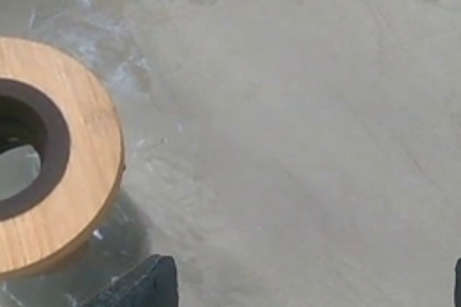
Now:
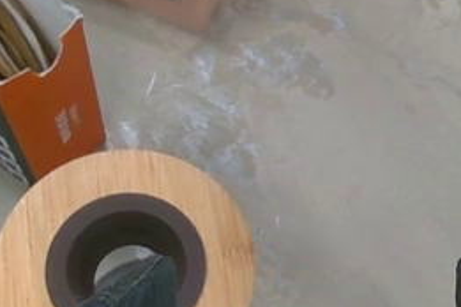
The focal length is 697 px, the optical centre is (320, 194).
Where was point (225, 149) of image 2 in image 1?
[116, 68]
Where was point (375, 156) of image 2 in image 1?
[270, 50]
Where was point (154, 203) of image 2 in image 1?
[8, 85]
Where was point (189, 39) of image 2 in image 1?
out of view
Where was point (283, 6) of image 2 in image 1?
out of view
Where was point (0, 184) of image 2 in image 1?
out of view
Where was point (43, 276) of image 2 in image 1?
out of view
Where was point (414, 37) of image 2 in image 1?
out of view
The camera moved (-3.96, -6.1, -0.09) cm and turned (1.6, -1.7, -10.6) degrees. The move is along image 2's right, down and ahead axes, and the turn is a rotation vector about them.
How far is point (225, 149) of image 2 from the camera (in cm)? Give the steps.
Same point in image 1: (116, 68)
Lens distortion: small
With the camera's turn undone = (116, 68) rotated by (-1.6, 1.7, 10.6) degrees = (164, 56)
Disparity in y = 56 − 149 = -93 px
Pixels from centre = 56 − 194 = -138 px
Depth = (focal length × move down − pixels from centre × move ahead) / disparity = (697 × (-6.1) − (-138) × (-0.09)) / (-93) = (-4251.7 − 12.42) / (-93) = -4264.12 / (-93) = 45.9 cm
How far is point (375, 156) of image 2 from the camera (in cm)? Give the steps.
Same point in image 1: (270, 50)
Lens distortion: small
With the camera's turn undone = (270, 50) rotated by (-1.6, 1.7, 10.6) degrees = (316, 65)
Disparity in y = 65 − 156 = -91 px
Pixels from centre = 65 − 194 = -129 px
Depth = (focal length × move down − pixels from centre × move ahead) / disparity = (697 × (-6.1) − (-129) × (-0.09)) / (-91) = (-4251.7 − 11.61) / (-91) = -4263.31 / (-91) = 46.8 cm
